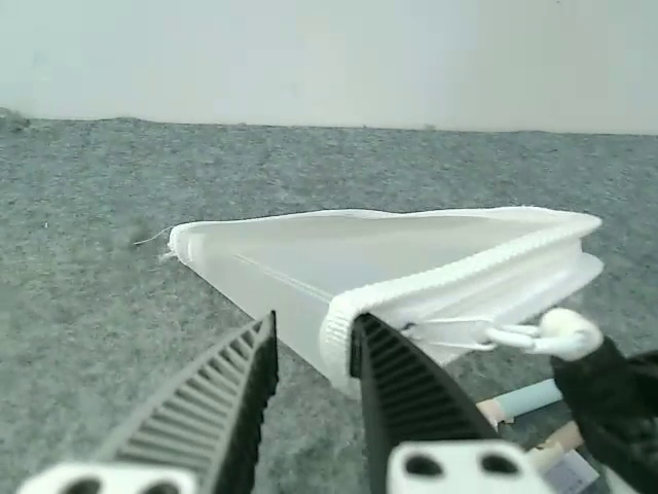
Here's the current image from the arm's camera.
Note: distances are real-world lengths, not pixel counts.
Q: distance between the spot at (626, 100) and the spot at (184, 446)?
approximately 0.536 m
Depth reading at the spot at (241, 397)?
approximately 0.090 m
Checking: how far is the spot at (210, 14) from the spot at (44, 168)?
approximately 0.166 m
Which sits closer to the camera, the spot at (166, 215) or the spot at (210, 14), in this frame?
the spot at (166, 215)
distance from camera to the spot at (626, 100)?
approximately 0.465 m
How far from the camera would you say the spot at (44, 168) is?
approximately 0.328 m
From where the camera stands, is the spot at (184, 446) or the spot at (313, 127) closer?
the spot at (184, 446)
